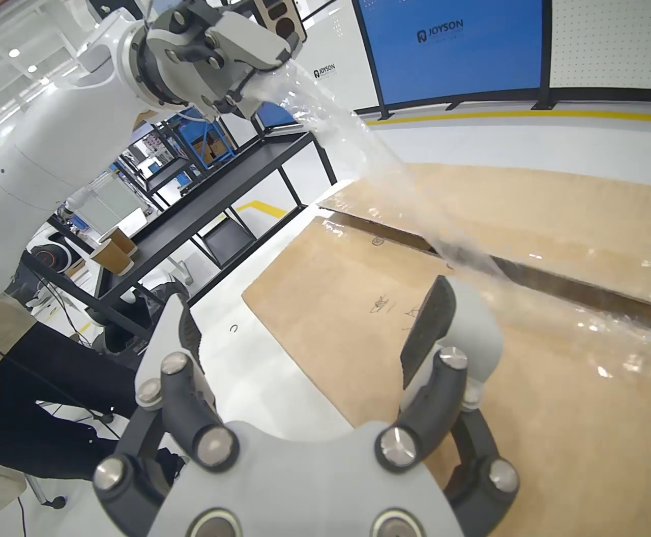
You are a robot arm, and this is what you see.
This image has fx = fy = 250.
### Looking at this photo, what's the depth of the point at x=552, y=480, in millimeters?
81

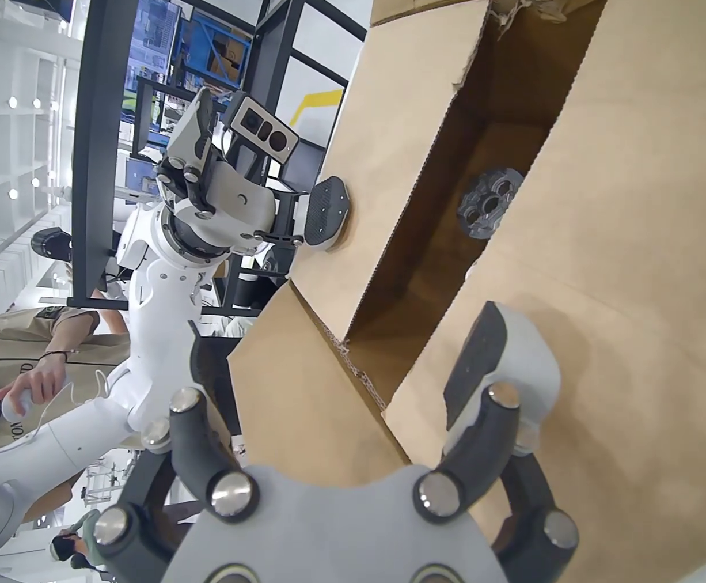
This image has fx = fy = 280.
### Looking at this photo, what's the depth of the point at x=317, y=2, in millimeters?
564

